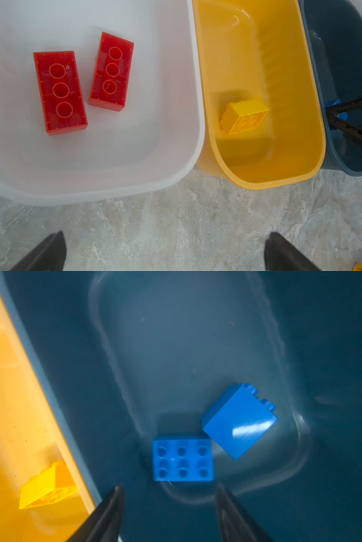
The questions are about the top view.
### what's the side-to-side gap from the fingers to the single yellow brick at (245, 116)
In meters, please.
It's 0.095m to the right.

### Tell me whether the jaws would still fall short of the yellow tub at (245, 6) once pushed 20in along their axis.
No.

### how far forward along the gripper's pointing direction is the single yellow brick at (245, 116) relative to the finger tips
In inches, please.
The single yellow brick at (245, 116) is 6.3in ahead.

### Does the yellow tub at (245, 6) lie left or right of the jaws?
Pretty sure it's right.

